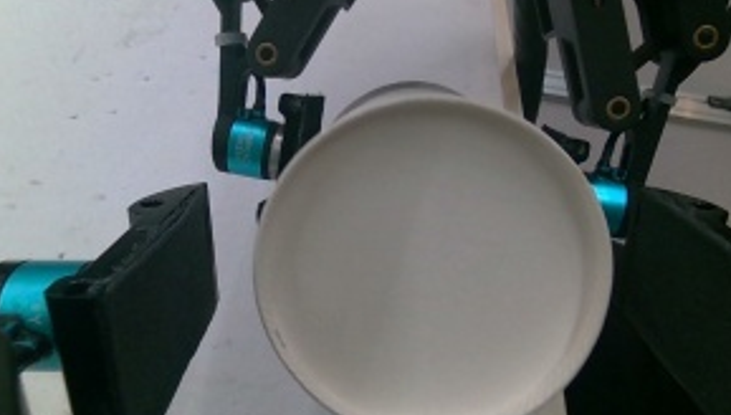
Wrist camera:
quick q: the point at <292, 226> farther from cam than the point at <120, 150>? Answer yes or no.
no

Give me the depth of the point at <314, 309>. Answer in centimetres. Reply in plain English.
The point at <314, 309> sits 9.2cm from the camera.

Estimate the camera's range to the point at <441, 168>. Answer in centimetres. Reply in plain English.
Seen from the camera, the point at <441, 168> lies at a depth of 7.8cm.

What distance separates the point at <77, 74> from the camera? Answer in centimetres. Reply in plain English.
Seen from the camera, the point at <77, 74> lies at a depth of 29.7cm.

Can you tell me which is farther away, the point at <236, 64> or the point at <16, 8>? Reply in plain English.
Checking the point at <236, 64> against the point at <16, 8>, the farther from the camera turns out to be the point at <16, 8>.

